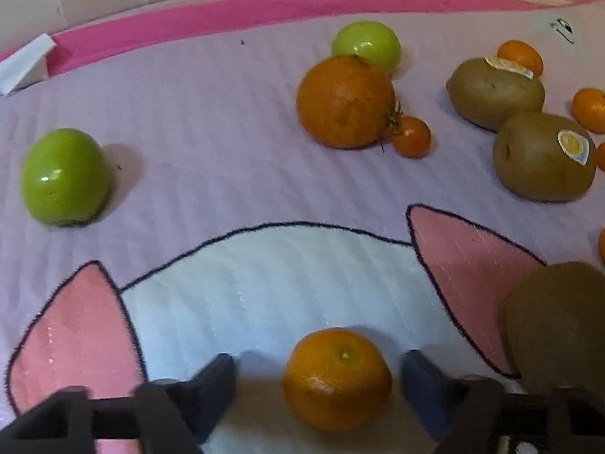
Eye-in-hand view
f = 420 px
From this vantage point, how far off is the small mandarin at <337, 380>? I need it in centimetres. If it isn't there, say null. 14.0 cm
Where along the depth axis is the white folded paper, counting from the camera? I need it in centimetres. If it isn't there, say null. 24.2 cm
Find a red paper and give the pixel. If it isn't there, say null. null
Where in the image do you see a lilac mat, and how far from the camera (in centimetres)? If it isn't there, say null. <215, 135>, 23.7 cm
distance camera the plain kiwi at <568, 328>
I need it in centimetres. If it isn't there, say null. 14.5 cm
